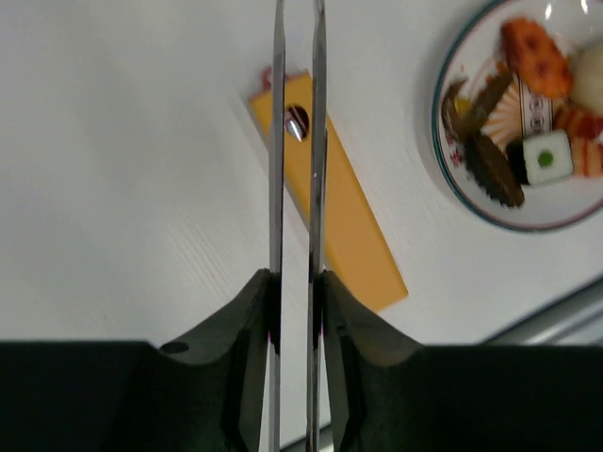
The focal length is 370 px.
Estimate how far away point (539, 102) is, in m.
0.312
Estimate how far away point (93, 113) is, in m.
0.283
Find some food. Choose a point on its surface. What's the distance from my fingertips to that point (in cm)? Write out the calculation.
Where the fingertips would meet: pixel (298, 277), depth: about 14.9 cm
Food: pixel (539, 159), depth: about 30.0 cm
Forward = object depth - fingertip depth = 30.0 - 14.9 = 15.1 cm
Right of the fingertips: about 19.7 cm
Down from the fingertips: about -7.7 cm
Distance = sqrt(forward^2 + right^2 + down^2) = sqrt(15.1^2 + 19.7^2 + (-7.7)^2) = 26.0 cm
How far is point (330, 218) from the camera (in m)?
0.293
